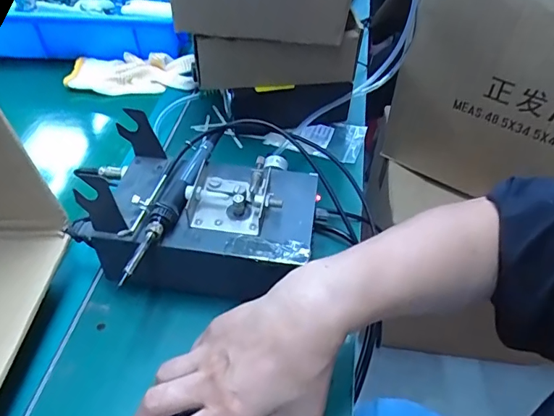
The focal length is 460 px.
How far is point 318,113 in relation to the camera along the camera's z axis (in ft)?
1.990

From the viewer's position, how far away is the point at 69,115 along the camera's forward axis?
27.72 inches

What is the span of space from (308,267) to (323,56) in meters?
0.310

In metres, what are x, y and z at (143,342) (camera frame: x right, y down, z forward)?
(-0.118, 0.118, 0.405)

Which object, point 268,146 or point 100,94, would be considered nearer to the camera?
point 268,146

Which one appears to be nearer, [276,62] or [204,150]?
[204,150]

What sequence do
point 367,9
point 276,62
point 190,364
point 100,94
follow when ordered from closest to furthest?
point 190,364 → point 276,62 → point 100,94 → point 367,9

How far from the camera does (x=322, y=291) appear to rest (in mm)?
296

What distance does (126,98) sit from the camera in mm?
679

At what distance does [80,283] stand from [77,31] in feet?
1.437

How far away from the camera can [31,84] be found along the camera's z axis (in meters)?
0.673

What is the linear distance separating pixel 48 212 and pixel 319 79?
34.2cm

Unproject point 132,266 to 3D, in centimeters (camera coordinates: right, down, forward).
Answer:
(-11.0, 4.4, 35.1)

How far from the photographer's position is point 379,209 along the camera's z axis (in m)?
1.176

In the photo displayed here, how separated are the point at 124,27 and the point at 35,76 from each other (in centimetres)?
14.6

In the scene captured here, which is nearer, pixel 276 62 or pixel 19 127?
pixel 276 62

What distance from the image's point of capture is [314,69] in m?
0.552

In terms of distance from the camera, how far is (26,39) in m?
0.707

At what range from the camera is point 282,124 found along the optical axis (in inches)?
23.95

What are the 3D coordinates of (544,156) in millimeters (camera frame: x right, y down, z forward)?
(464, -89, 802)

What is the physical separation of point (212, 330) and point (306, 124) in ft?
1.174

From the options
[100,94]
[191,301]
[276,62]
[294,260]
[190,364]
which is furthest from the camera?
[100,94]

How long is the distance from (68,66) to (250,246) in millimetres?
510
